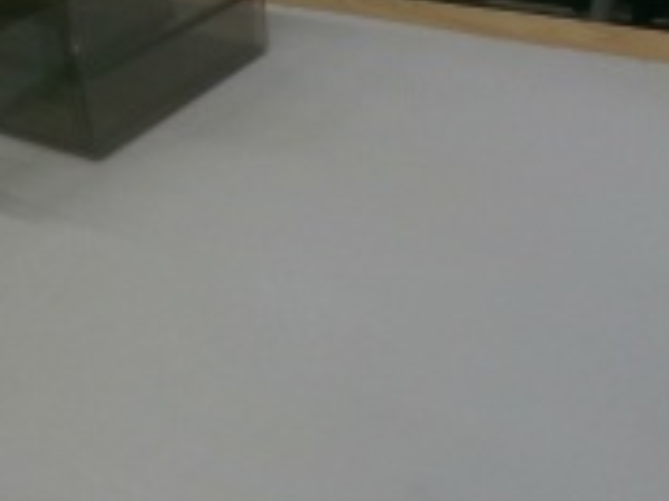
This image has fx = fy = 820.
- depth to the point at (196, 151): 13.8 inches
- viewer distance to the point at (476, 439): 8.6 inches
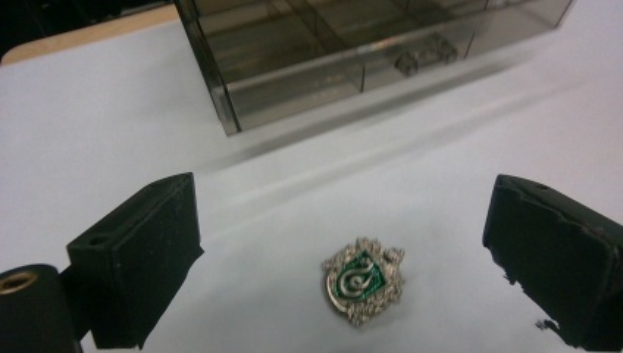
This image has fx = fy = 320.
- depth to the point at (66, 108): 10.0 inches
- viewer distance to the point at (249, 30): 7.8 inches
